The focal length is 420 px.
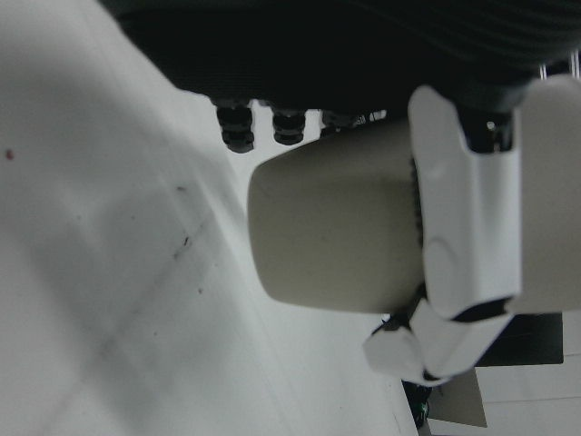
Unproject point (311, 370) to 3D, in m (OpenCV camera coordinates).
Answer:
(0.018, 0.136, 0.372)

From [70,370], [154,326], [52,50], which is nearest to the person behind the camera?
[70,370]

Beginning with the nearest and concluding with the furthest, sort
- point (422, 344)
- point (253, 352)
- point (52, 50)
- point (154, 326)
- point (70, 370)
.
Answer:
point (422, 344)
point (70, 370)
point (52, 50)
point (154, 326)
point (253, 352)

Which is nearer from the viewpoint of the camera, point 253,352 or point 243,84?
point 243,84

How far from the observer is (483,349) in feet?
0.296

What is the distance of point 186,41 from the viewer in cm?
8.2

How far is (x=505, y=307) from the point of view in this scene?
8.3cm

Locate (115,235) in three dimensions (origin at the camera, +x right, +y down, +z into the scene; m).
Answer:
(-0.077, 0.009, 0.183)

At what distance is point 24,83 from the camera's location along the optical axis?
0.510 ft

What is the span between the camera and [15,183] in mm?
144

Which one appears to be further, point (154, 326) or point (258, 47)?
point (154, 326)

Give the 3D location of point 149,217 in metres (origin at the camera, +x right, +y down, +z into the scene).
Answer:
(-0.070, 0.001, 0.207)

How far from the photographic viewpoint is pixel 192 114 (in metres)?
0.268

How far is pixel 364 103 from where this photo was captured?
0.309 ft

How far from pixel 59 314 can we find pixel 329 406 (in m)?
0.309

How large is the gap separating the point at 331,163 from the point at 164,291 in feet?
0.424

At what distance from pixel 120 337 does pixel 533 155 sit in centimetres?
16.2

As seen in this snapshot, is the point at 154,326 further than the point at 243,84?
Yes

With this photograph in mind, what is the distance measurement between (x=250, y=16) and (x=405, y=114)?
0.176 ft

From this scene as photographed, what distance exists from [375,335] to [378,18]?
81mm

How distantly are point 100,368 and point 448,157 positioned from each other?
0.493ft

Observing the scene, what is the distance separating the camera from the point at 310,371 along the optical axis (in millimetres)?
368

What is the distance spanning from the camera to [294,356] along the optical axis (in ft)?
1.117
